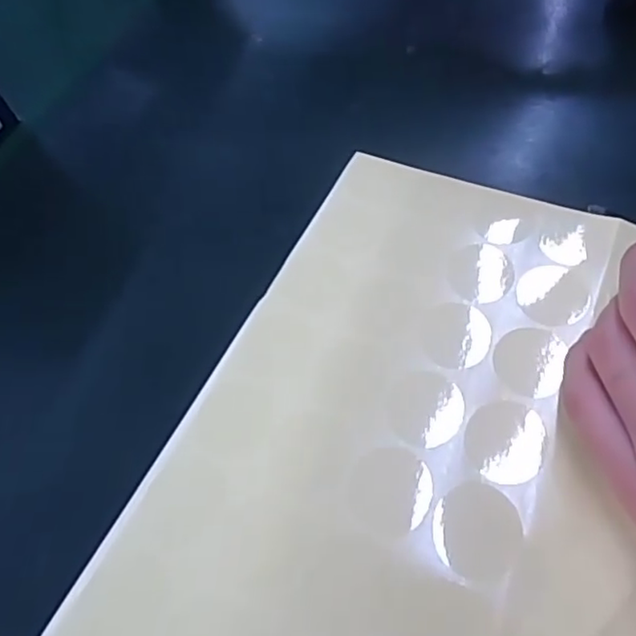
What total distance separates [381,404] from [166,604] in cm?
7.8

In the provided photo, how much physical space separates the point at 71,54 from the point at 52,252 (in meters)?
0.189

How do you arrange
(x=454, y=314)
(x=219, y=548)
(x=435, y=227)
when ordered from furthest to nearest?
(x=435, y=227) → (x=454, y=314) → (x=219, y=548)

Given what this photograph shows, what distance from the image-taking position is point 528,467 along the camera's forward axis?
0.188m

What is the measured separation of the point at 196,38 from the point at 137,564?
27.9cm

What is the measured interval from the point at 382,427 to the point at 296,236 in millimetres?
84

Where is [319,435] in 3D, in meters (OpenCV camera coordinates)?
(0.002, 0.034, 0.202)

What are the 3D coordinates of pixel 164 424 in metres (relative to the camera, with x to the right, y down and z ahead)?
(-0.048, 0.032, 0.215)

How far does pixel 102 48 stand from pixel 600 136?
29.3cm

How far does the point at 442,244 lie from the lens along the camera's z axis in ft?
0.759

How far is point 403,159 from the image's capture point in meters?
0.257

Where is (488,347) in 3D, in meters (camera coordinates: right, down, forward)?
(0.057, 0.009, 0.206)

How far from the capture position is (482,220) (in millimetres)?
233

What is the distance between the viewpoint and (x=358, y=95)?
0.924 feet

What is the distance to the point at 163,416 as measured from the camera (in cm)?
21.7

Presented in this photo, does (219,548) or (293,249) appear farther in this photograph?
(293,249)

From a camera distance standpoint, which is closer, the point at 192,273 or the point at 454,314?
the point at 454,314

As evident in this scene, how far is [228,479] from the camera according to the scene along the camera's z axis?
0.649ft

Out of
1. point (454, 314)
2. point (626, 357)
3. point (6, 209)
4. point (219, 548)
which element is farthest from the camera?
point (6, 209)

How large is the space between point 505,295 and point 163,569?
132 millimetres

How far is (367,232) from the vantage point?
0.239 metres

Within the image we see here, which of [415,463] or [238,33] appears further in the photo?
[238,33]

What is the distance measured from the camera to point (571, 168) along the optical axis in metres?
0.239
